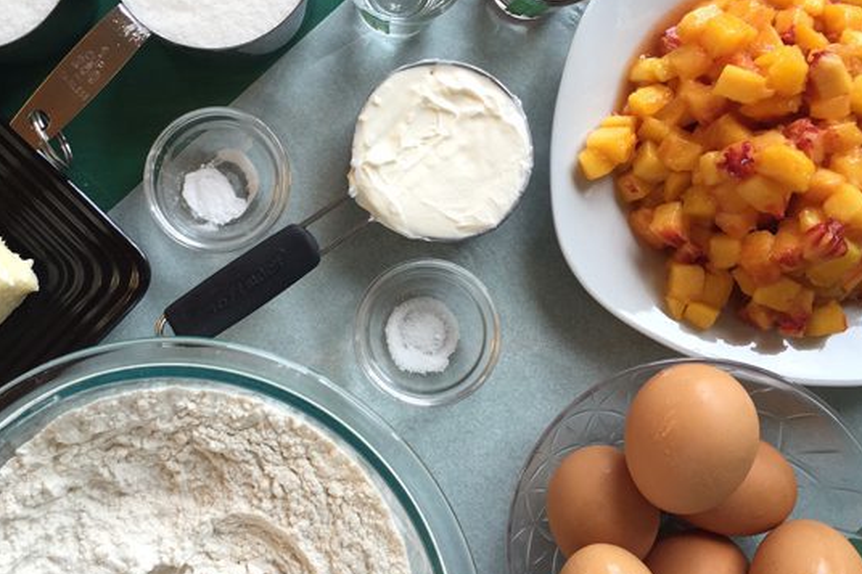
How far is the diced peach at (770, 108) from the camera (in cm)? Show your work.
Endpoints: (742, 115), (802, 98)
Real size ≈ 2.4 cm
Apparent size = √((802 - 742)² + (115 - 98)²) = 62 px
Focal length ≈ 1340 px
Depth = focal length · real size / apparent size = 1340 · 2.4 / 62 = 51.9 cm
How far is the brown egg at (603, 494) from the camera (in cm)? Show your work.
Endpoints: (545, 510), (660, 510)
Real size ≈ 4.2 cm
Apparent size = 660 - 545 = 115 px
Depth = focal length · real size / apparent size = 1340 · 4.2 / 115 = 48.9 cm
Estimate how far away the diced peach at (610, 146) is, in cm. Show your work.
Endpoints: (584, 146), (635, 146)
Real size ≈ 2.0 cm
Apparent size = 635 - 584 = 51 px
Depth = focal length · real size / apparent size = 1340 · 2.0 / 51 = 52.5 cm
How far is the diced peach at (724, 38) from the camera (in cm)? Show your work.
Endpoints: (707, 23), (748, 47)
Real size ≈ 1.8 cm
Apparent size = √((748 - 707)² + (47 - 23)²) = 48 px
Depth = focal length · real size / apparent size = 1340 · 1.8 / 48 = 50.2 cm
